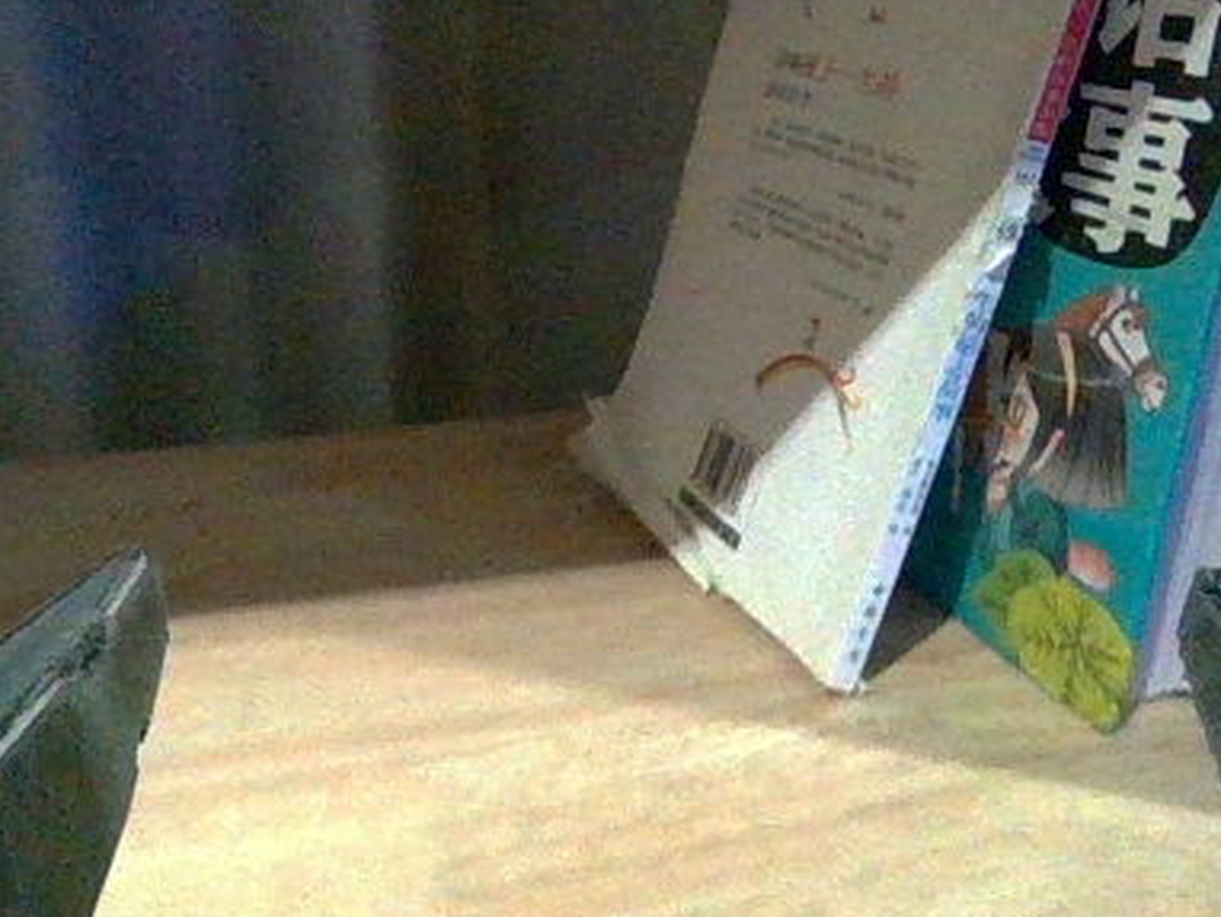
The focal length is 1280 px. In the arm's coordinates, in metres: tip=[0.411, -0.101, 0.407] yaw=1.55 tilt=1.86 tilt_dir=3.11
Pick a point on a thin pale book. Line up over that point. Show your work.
Thin pale book: pixel (877, 289)
Where the gripper would land: below the image
Error right in the image ≈ 0.076 m
Error up in the image ≈ 0.227 m
Image right, in the arm's axes = (cos(yaw), sin(yaw)) = (cos(1.55), sin(1.55)) = (0.021, 1.000)
Image up, in the arm's axes = (-sin(yaw), cos(yaw)) = (-1.000, 0.021)
Move = error right × image right + error up × image up = 0.076 × (0.021, 1.000) + 0.227 × (-1.000, 0.021) = (-0.225, 0.081) m
Goal = tip + move = (0.411, -0.101) + (-0.225, 0.081) = (0.186, -0.020) m
Distance to move = √((-0.225)² + 0.081²) = 0.239 m
Lined up already (within 0.02 m)? 0.239 ≥ 0.02, so no
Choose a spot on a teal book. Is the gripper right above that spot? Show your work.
Teal book: pixel (1165, 129)
Where the gripper would land: below the image
Error right in the image ≈ 0.127 m
Error up in the image ≈ 0.185 m
Image right, in the arm's axes = (cos(yaw), sin(yaw)) = (cos(1.55), sin(1.55)) = (0.021, 1.000)
Image up, in the arm's axes = (-sin(yaw), cos(yaw)) = (-1.000, 0.021)
Move = error right × image right + error up × image up = 0.127 × (0.021, 1.000) + 0.185 × (-1.000, 0.021) = (-0.182, 0.131) m
Goal = tip + move = (0.411, -0.101) + (-0.182, 0.131) = (0.229, 0.030) m
Distance to move = √((-0.182)² + 0.131²) = 0.224 m
Lined up (within 0.02 m)? 0.224 ≥ 0.02, so no
